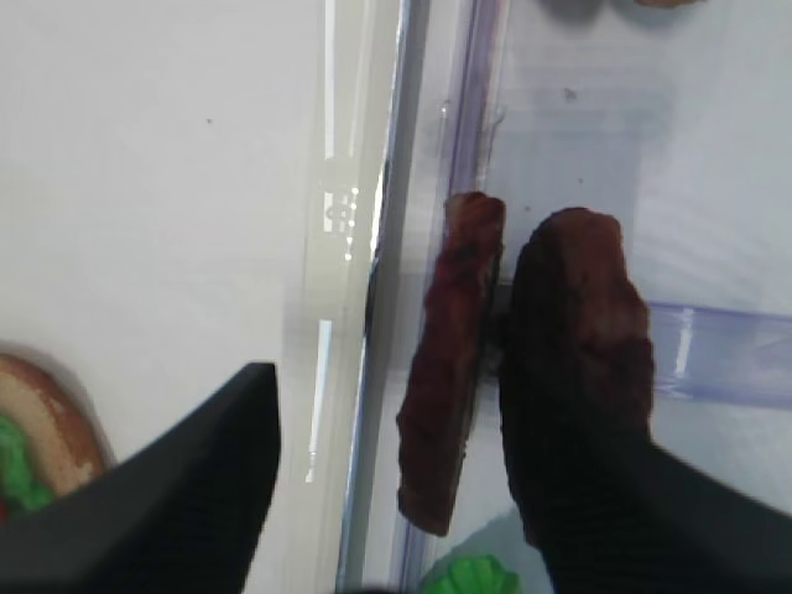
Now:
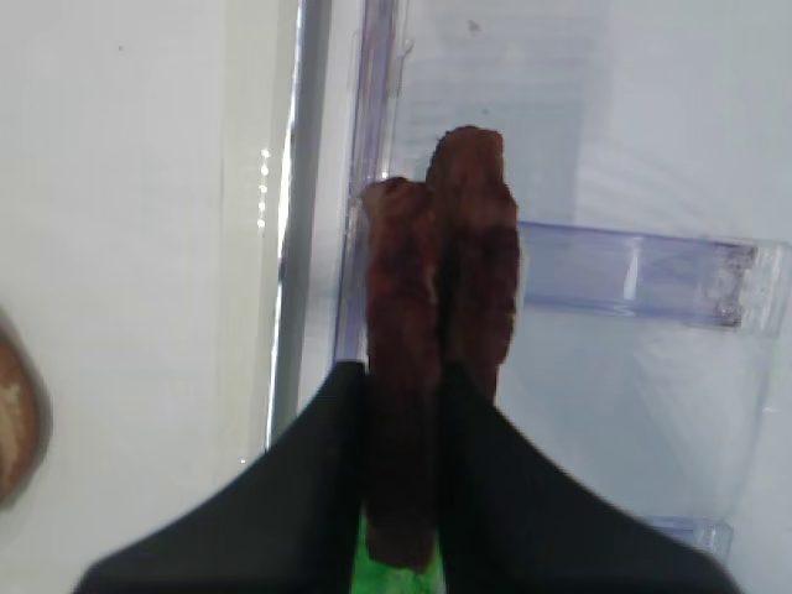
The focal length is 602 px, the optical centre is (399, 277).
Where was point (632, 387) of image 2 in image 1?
[738, 481]
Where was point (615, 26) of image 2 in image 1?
[726, 93]
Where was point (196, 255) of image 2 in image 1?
[272, 327]
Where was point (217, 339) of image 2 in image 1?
[290, 414]
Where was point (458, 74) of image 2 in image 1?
[553, 143]
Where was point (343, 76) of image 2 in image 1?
[431, 145]
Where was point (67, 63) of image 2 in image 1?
[153, 133]
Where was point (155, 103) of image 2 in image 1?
[239, 173]
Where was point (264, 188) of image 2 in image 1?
[345, 260]
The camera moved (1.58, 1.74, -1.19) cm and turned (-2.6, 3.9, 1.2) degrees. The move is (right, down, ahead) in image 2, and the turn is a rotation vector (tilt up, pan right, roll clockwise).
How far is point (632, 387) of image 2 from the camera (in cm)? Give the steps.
Same point in image 1: (738, 481)
Lens distortion: small
With the camera's turn undone = (738, 481) rotated by (2.6, -3.9, -1.2) degrees = (685, 438)
Disparity in x = 685 - 632 = 53 px
Pixels from centre = 685 - 399 = 286 px
Depth = (focal length * move right - pixels from centre * move ahead) / disparity = (602 * 1.58 - 286 * (-1.19)) / 53 = (951.16 - (-340.34)) / 53 = 1291.5 / 53 = 24.4 cm
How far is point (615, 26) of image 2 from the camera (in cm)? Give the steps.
Same point in image 1: (726, 93)
Lens distortion: small
With the camera's turn undone = (726, 93) rotated by (2.6, -3.9, -1.2) degrees = (675, 63)
Disparity in x = 675 - 615 = 60 px
Pixels from centre = 675 - 399 = 276 px
Depth = (focal length * move right - pixels from centre * move ahead) / disparity = (602 * 1.58 - 276 * (-1.19)) / 60 = (951.16 - (-328.44)) / 60 = 1279.6 / 60 = 21.3 cm
